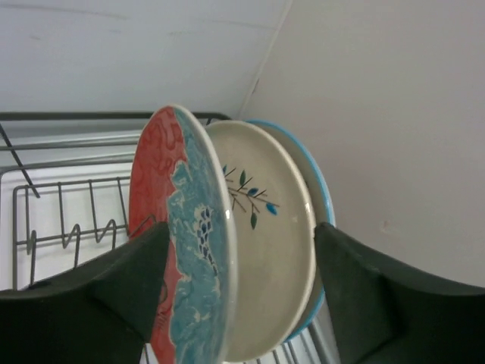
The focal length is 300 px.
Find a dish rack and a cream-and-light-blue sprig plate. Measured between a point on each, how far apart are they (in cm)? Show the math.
Dish rack: pixel (69, 228), depth ≈ 32.2 cm
Cream-and-light-blue sprig plate: pixel (265, 243), depth ≈ 23.2 cm
Offset across the image ≈ 20.8 cm
Depth offset = 32.2 - 23.2 = 9.0 cm
Total distance = sqrt(offset across the image^2 + depth offset^2) = sqrt(20.8^2 + 9.0^2) = 22.7 cm
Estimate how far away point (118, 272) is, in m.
0.088
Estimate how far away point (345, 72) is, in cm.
31.9
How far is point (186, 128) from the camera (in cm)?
20.5
